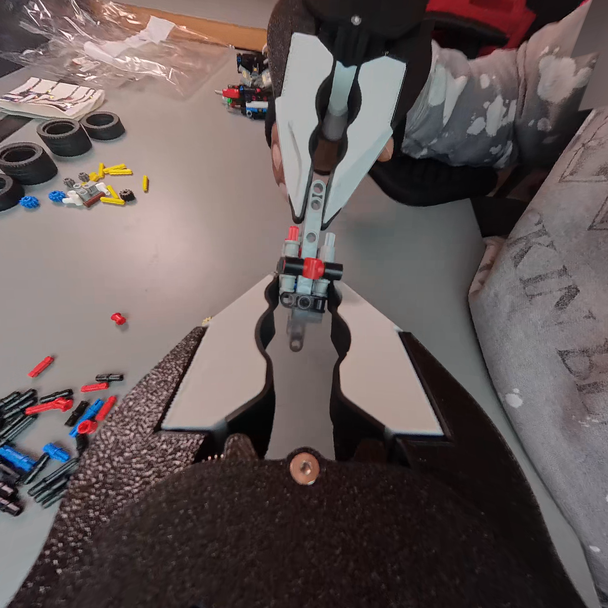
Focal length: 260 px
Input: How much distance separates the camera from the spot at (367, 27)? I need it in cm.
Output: About 13.9 centimeters.
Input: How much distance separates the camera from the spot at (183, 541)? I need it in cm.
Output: About 4.2 centimeters.
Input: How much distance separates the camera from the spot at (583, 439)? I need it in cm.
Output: About 16.4 centimeters.
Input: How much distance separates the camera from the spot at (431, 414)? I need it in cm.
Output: About 6.6 centimeters.
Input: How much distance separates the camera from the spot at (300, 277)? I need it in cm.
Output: About 11.5 centimeters.
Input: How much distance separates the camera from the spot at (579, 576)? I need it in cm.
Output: About 15.3 centimeters.
